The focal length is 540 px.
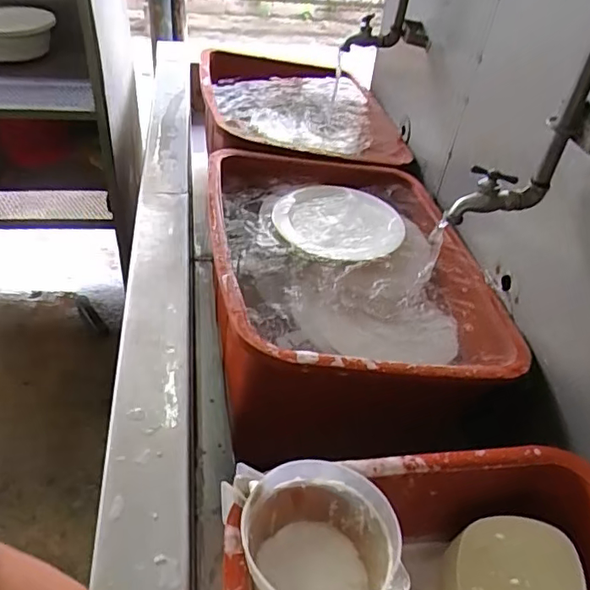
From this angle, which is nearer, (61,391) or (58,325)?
(61,391)

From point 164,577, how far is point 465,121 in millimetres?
847

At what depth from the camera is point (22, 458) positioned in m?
1.467

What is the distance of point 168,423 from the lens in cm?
72.5

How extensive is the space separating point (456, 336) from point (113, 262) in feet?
5.087

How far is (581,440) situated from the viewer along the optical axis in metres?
0.667

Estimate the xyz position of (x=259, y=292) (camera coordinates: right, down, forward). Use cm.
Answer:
(-5.3, -0.4, 80.3)

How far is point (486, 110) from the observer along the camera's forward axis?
3.045 feet

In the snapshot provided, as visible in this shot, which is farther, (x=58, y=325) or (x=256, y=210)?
(x=58, y=325)

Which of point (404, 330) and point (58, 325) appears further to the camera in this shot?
point (58, 325)

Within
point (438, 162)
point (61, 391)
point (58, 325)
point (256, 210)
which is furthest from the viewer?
point (58, 325)

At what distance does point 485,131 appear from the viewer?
93.6cm

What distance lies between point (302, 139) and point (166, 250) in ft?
1.322

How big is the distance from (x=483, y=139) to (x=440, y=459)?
1.931ft

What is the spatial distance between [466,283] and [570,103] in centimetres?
32.9

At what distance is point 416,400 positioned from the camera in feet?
2.449

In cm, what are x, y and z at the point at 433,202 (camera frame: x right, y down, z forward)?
(26.6, -17.8, 104.2)

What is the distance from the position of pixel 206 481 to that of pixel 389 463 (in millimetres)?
375

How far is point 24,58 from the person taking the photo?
61.79 inches

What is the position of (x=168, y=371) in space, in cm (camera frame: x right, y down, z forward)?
(-18.2, 11.0, 78.1)

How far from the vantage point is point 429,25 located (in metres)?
1.030

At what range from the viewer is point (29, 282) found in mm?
2107

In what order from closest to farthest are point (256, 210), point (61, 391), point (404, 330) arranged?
point (404, 330)
point (256, 210)
point (61, 391)
